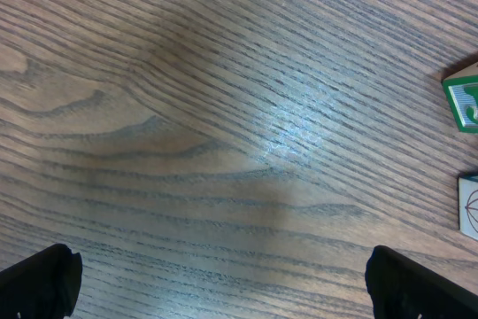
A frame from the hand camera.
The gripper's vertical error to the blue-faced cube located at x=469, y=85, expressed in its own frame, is 4.6 cm up.
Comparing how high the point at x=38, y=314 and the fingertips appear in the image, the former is lower.
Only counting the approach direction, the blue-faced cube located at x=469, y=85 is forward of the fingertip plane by 5.8 cm.
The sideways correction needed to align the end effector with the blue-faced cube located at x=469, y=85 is 11.4 cm right.
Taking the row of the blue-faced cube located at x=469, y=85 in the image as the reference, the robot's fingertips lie below it.
